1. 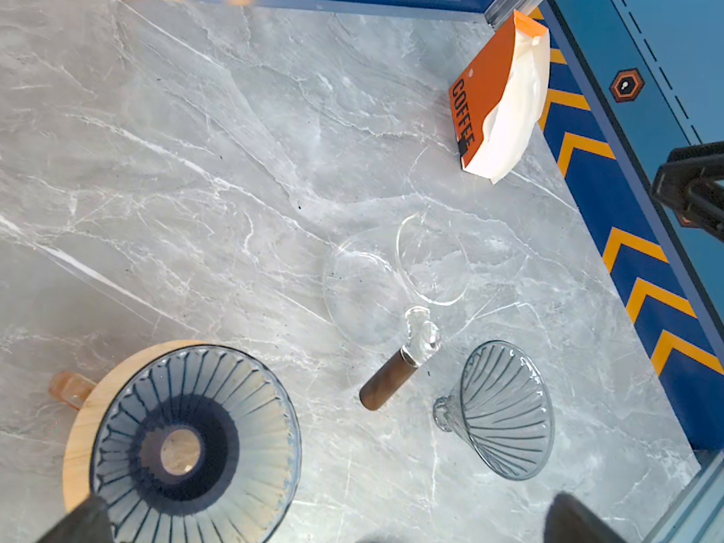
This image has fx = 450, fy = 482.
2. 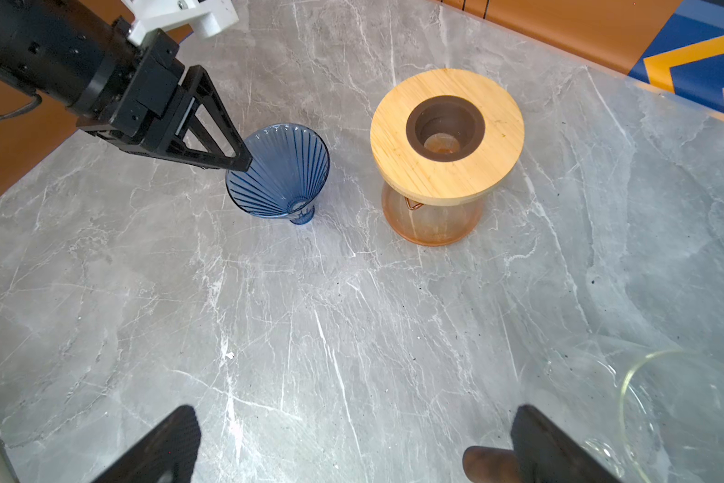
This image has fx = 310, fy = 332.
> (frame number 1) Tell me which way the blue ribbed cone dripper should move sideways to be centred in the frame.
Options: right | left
right
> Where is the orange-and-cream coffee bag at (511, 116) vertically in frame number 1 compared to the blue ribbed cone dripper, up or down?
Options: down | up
up
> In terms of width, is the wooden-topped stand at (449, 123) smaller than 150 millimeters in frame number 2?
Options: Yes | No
Yes
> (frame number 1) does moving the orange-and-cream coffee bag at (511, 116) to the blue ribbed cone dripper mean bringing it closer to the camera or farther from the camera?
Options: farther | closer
closer
